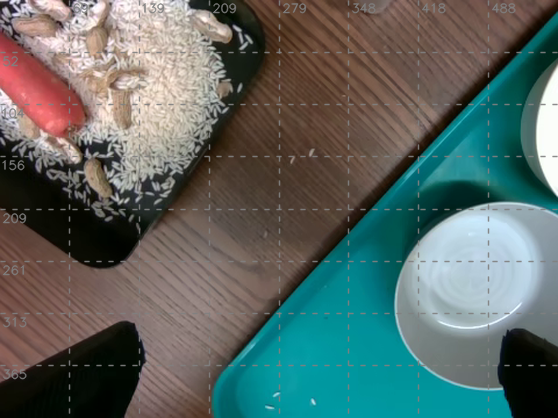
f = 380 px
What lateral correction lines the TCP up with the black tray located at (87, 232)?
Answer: I need to move sideways to line up with the black tray located at (87, 232), and the move is 16.4 centimeters to the left.
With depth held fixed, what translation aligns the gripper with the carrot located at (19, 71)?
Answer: The sideways and vertical offset from the gripper's axis to the carrot located at (19, 71) is 18.3 centimeters to the left and 4.8 centimeters up.
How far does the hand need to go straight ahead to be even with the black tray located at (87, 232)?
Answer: The approach depth from the fingertips to the black tray located at (87, 232) is about 15.8 centimeters.
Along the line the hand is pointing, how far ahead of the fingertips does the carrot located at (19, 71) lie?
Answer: Only counting the approach direction, the carrot located at (19, 71) is forward of the fingertip plane by 16.9 centimeters.
